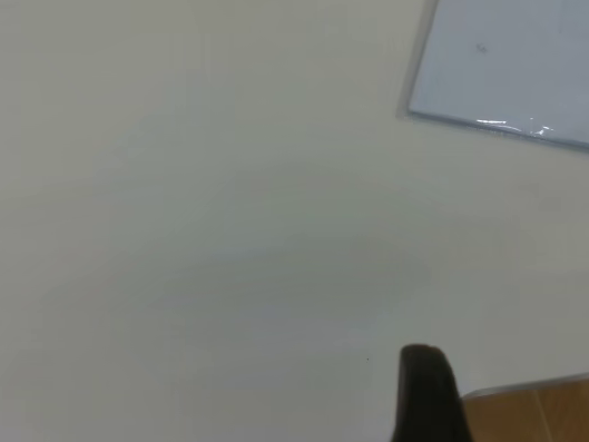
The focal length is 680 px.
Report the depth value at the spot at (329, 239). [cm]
50.1
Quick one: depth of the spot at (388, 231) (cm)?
50.3
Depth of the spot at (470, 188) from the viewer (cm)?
51.8
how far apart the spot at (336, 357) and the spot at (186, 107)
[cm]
24.5
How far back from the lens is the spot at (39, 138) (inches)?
21.8
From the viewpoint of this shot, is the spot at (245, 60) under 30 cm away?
No.
